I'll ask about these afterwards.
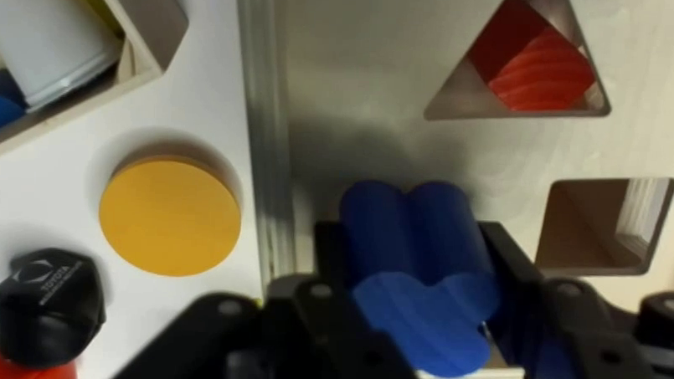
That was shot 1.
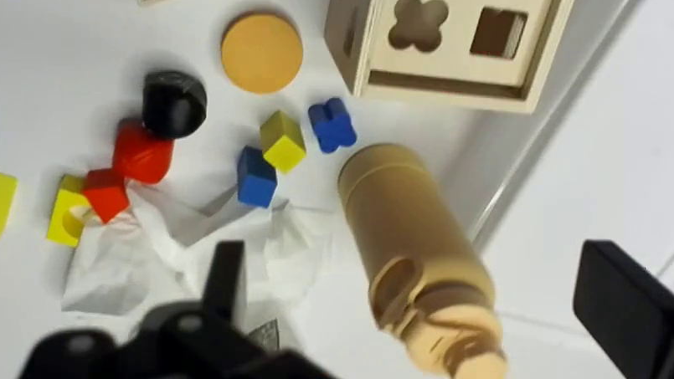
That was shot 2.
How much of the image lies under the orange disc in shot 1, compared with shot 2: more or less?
Less.

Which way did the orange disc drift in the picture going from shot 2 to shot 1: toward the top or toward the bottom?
Toward the bottom.

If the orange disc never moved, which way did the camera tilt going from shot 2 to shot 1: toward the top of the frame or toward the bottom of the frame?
Toward the top of the frame.

